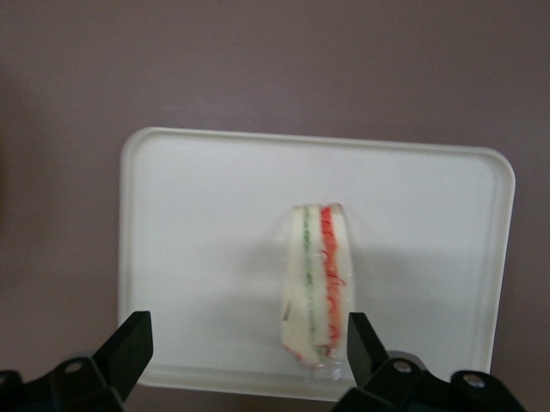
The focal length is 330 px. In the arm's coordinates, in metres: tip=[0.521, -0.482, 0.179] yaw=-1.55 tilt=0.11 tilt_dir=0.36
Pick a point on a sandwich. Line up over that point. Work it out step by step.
Sandwich: pixel (316, 287)
Going straight down, the gripper lands at: (270, 251)
Offset right in the picture ≈ 0.042 m
Offset up in the picture ≈ -0.020 m
Picture right, in the arm's axes = (cos(yaw), sin(yaw)) = (cos(-1.55), sin(-1.55)) = (0.021, -1.000)
Picture up, in the arm's axes = (-sin(yaw), cos(yaw)) = (1.000, 0.021)
Move = offset right × picture right + offset up × picture up = 0.042 × (0.021, -1.000) + (-0.020) × (1.000, 0.021) = (-0.019, -0.042) m
Target = tip + move = (0.521, -0.482) + (-0.019, -0.042) = (0.502, -0.524) m
Length of the move = √((-0.019)² + (-0.042)²) = 0.046 m
Lined up already (within 0.02 m)? 0.046 ≥ 0.02, so no
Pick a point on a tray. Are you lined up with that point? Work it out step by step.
Tray: pixel (172, 215)
Going straight down, the gripper lands at: (270, 251)
Offset right in the picture ≈ -0.099 m
Offset up in the picture ≈ 0.036 m
Picture right, in the arm's axes = (cos(yaw), sin(yaw)) = (cos(-1.55), sin(-1.55)) = (0.021, -1.000)
Picture up, in the arm's axes = (-sin(yaw), cos(yaw)) = (1.000, 0.021)
Move = offset right × picture right + offset up × picture up = -0.099 × (0.021, -1.000) + 0.036 × (1.000, 0.021) = (0.034, 0.100) m
Target = tip + move = (0.521, -0.482) + (0.034, 0.100) = (0.555, -0.382) m
Length of the move = √(0.034² + 0.100²) = 0.106 m
Lined up (within 0.02 m)? 0.106 ≥ 0.02, so no
